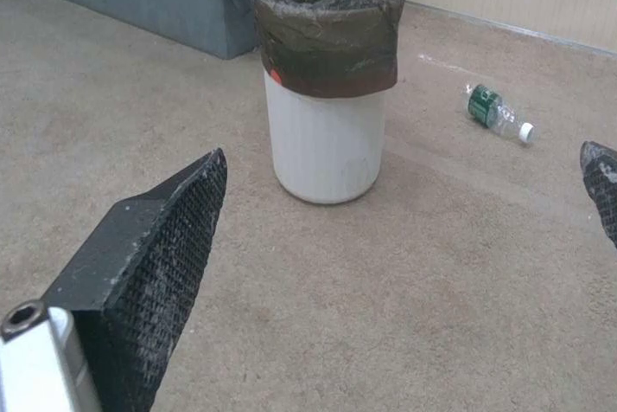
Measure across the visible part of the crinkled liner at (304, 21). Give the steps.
True span ≈ 20.2 cm
Edge pixels: (255, 16), (396, 31)
Span in the image = √((396 - 255)² + (31 - 16)²) = 142 px
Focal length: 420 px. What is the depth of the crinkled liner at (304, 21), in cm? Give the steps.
Distance from the camera = focal length × true span / span in the image = 420 × 20.2 / 142 = 59.7 cm
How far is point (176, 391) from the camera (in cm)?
45.8
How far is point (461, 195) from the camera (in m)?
0.764
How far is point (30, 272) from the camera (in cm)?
57.2
